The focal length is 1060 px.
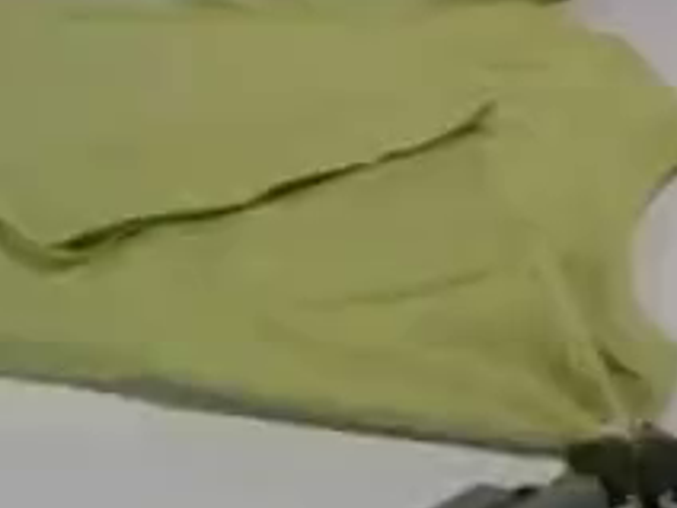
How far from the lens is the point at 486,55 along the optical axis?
1.504 ft

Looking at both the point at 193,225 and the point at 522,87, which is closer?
the point at 193,225

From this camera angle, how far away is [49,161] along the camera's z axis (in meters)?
0.40

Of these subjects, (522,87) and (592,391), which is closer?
(592,391)

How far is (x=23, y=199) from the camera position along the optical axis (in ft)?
1.23

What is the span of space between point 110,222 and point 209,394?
9.6cm

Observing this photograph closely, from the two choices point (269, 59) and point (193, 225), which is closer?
point (193, 225)

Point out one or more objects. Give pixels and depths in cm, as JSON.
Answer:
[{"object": "shirt", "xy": [151, 170], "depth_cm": 38.4}]

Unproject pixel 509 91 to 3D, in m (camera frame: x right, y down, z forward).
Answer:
(0.069, -0.066, 0.424)

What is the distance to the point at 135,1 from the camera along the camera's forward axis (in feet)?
1.83

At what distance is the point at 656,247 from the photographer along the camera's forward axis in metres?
0.31

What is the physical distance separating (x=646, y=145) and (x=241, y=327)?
0.525 ft

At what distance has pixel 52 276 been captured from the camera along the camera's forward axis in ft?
1.10

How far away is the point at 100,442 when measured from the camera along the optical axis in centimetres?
26.7

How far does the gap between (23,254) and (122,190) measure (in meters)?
0.04

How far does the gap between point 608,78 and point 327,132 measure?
116 mm

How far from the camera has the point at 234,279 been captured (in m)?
0.32

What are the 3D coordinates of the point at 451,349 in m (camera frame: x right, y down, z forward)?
(0.030, 0.025, 0.280)
